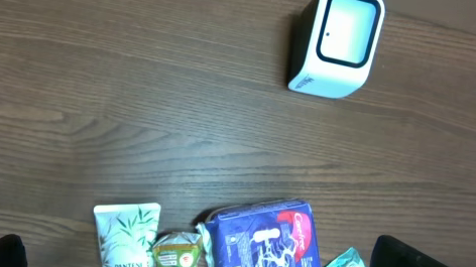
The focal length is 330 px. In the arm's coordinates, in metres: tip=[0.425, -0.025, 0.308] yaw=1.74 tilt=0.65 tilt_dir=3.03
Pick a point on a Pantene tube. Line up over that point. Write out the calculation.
Pantene tube: at (126, 222)
Where the gripper would land: (137, 205)
Error right in the picture ≈ -0.012 m
Error up in the picture ≈ -0.018 m
Picture right, in the arm's axes = (cos(yaw), sin(yaw)) = (cos(1.74), sin(1.74)) = (-0.168, 0.986)
Picture up, in the arm's axes = (-sin(yaw), cos(yaw)) = (-0.986, -0.168)
Move = error right × picture right + error up × picture up = -0.012 × (-0.168, 0.986) + (-0.018) × (-0.986, -0.168) = (0.020, -0.009) m
Target = tip + move = (0.425, -0.025) + (0.020, -0.009) = (0.445, -0.034) m
Length of the move = √(0.020² + (-0.009)²) = 0.022 m
Lined up to begin with (within 0.02 m)? 0.022 ≥ 0.02, so no
